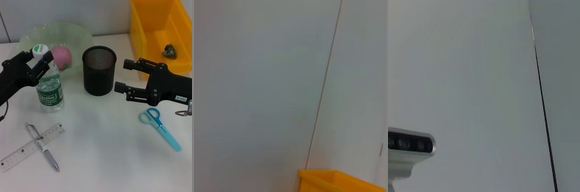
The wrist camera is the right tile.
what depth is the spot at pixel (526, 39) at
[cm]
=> Depth: 91.4 cm.
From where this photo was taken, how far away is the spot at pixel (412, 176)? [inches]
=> The spot at pixel (412, 176) sits about 32.4 in away.
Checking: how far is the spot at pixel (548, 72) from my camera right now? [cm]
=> The spot at pixel (548, 72) sits about 89.2 cm away.
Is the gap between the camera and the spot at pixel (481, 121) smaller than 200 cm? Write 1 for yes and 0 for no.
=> 1
